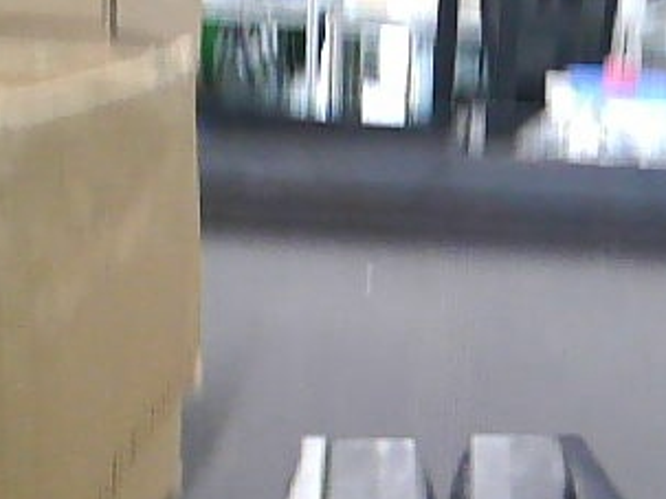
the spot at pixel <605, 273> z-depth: 868 mm
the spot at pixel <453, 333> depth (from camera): 730 mm
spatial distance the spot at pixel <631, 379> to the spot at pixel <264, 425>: 229 mm
